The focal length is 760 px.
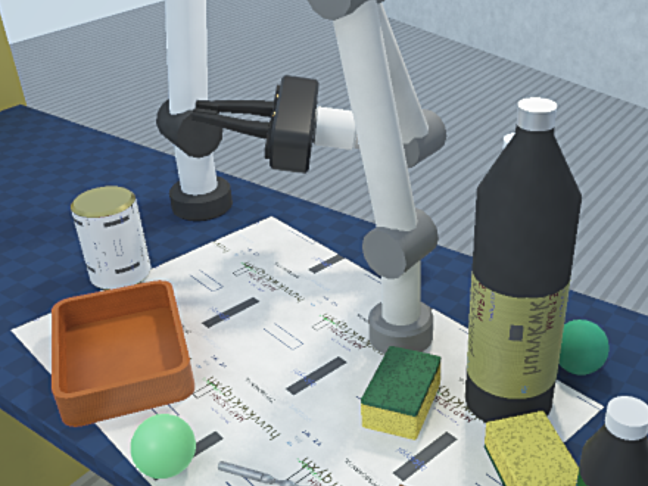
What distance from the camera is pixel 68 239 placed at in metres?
1.077

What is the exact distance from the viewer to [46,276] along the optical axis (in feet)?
3.280

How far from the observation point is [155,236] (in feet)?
3.513

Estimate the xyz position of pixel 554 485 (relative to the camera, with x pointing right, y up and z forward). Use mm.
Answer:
(192, -202, 614)

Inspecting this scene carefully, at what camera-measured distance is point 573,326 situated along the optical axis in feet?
2.482

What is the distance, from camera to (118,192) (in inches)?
37.24

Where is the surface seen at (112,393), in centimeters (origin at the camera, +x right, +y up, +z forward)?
(-20.4, -14.7, 75.2)

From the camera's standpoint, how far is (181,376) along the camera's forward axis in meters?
0.768

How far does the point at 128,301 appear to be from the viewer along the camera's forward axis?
0.902 metres

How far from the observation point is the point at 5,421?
5.650ft

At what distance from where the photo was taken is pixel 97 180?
1231 mm

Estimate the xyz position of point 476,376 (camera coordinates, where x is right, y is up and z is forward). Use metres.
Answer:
(0.145, -0.127, 0.709)
